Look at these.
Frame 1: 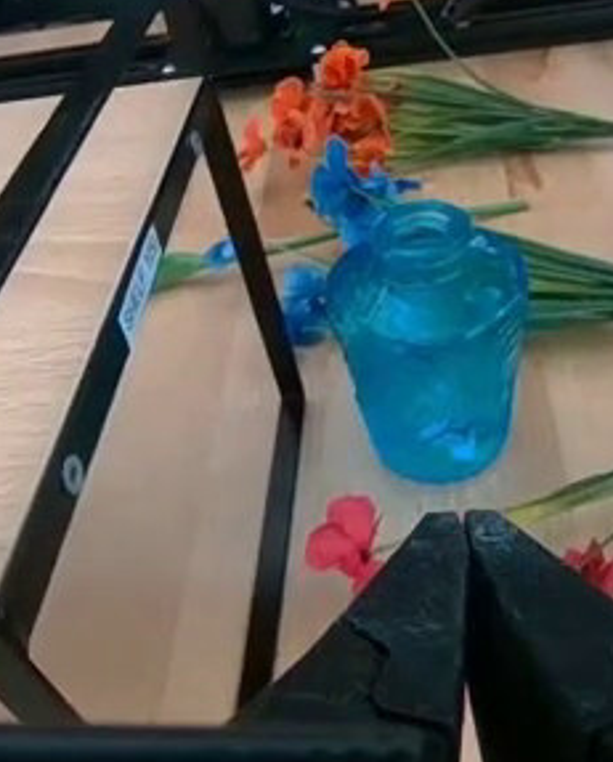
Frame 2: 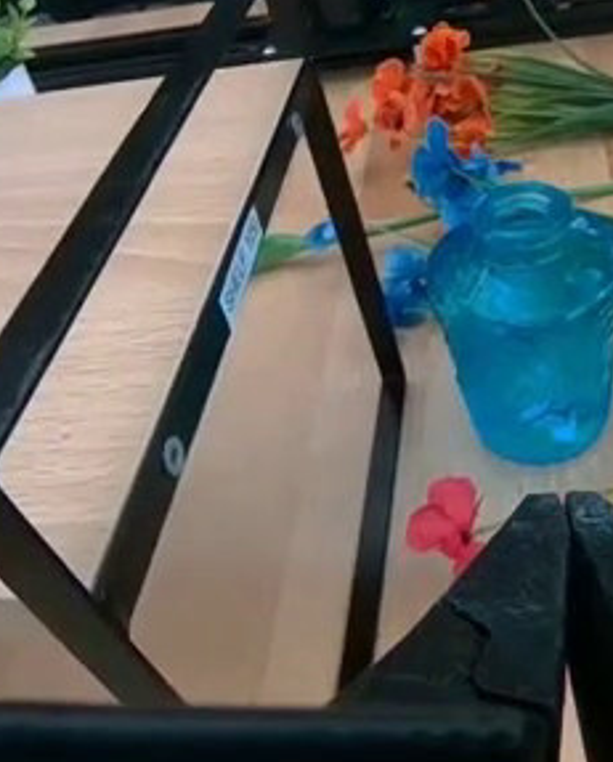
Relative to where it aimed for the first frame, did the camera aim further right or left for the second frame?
left
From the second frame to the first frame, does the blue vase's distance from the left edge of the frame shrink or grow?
shrink
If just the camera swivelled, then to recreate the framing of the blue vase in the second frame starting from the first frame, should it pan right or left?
left
